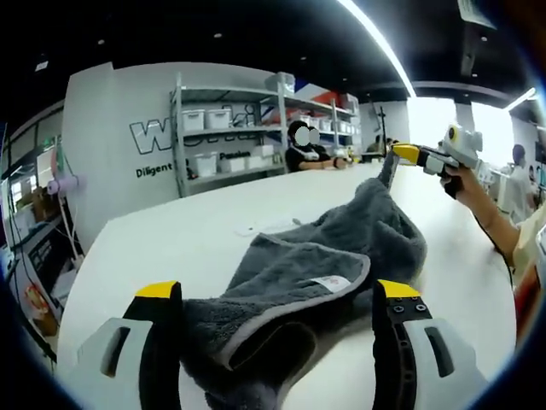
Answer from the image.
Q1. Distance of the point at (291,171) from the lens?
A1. 1.69 meters

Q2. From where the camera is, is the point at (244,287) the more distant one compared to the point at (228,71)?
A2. nope

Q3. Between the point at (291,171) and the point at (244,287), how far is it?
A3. 1.57 meters

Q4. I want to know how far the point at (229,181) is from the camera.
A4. 2.82 meters

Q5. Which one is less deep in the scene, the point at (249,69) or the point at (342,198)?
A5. the point at (342,198)

